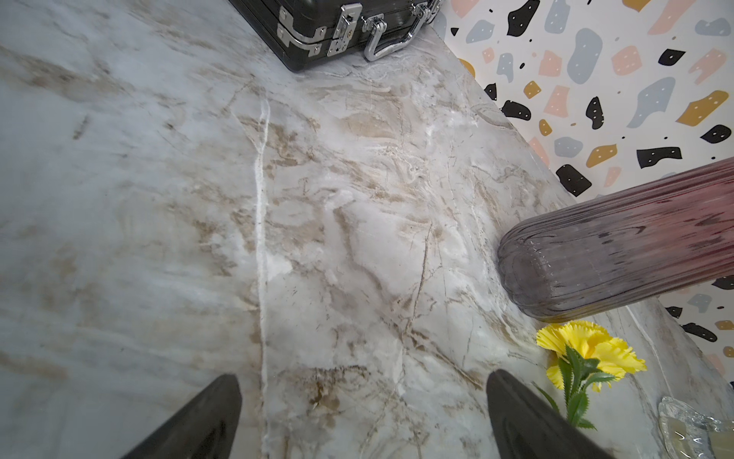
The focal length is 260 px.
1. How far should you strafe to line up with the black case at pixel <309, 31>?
Left: 4.1 centimetres
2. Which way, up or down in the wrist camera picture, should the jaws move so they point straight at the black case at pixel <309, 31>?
Up
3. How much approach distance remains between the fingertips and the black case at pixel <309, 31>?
18.8 centimetres
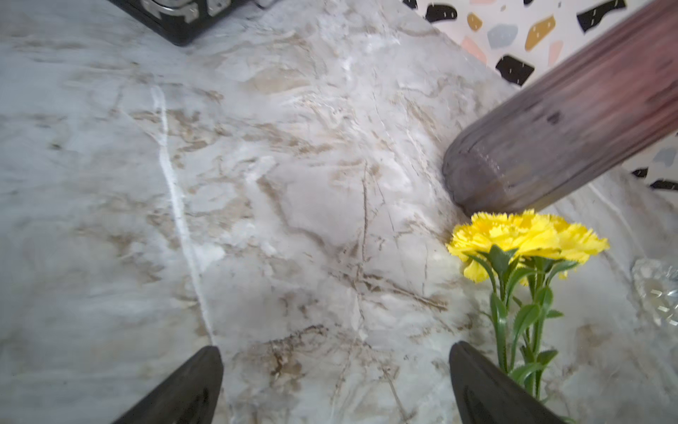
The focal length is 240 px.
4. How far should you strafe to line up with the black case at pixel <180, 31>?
Left: 12.2 centimetres
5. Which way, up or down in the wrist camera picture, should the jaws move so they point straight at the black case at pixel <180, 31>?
Up
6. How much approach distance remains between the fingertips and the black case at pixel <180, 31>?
16.9 centimetres
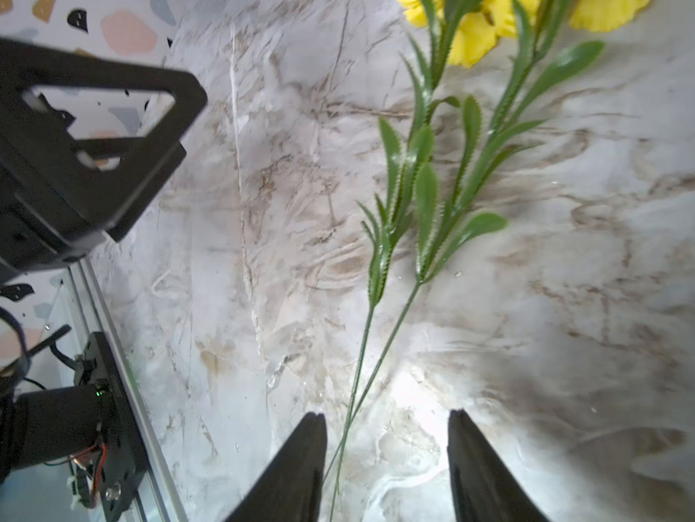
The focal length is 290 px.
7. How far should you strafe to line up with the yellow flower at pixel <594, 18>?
Right: 9.6 centimetres
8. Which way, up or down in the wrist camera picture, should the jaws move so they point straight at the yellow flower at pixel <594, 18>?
Up
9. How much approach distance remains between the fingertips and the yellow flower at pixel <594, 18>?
10.7 centimetres
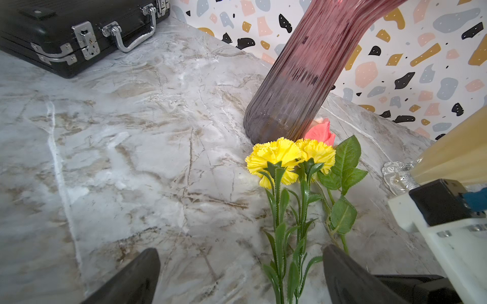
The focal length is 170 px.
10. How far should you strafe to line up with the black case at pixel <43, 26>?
Left: 23.0 centimetres
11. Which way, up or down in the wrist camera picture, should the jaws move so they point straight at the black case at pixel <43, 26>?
Up
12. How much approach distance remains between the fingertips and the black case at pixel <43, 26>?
18.1 centimetres
